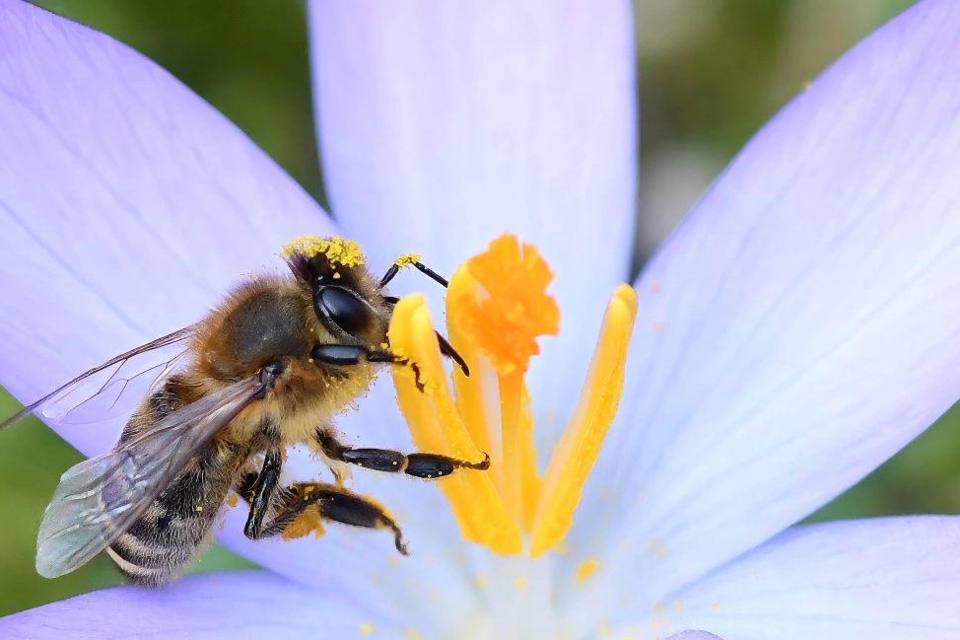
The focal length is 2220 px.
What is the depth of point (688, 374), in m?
0.074
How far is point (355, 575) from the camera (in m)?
0.071
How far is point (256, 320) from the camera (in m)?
0.064
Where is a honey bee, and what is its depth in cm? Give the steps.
Pixel: (241, 422)
Endpoints: (42, 575), (433, 273)
Size in pixels = sqrt((433 - 42)^2 + (575 - 273)^2) = 494 px
True size: about 1.4 cm
Distance = focal length * true size / size in pixels = 2220 * 1.4 / 494 = 6.3 cm
